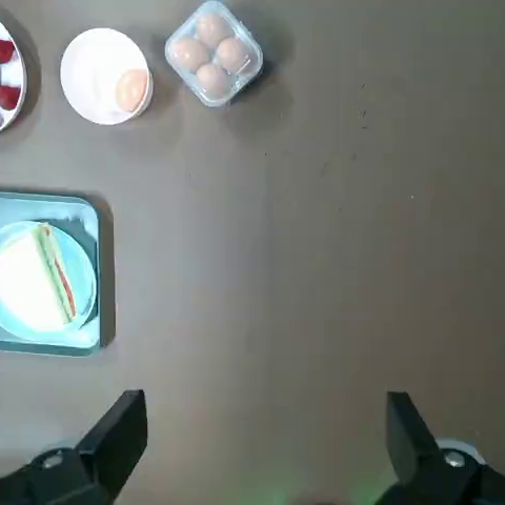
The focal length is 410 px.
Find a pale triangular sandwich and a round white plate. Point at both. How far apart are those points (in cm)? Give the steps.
Pale triangular sandwich: pixel (24, 273), depth ~ 56.8 cm
Round white plate: pixel (99, 55), depth ~ 54.2 cm
Difference in the image plane ~ 31.6 cm
Depth difference = 56.8 - 54.2 = 2.6 cm
Total distance = sqrt(difference in the image plane**2 + depth difference**2) = sqrt(31.6**2 + 2.6**2) = 31.7 cm
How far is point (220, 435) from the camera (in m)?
0.662
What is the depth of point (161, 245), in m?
0.609
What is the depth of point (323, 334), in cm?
62.2
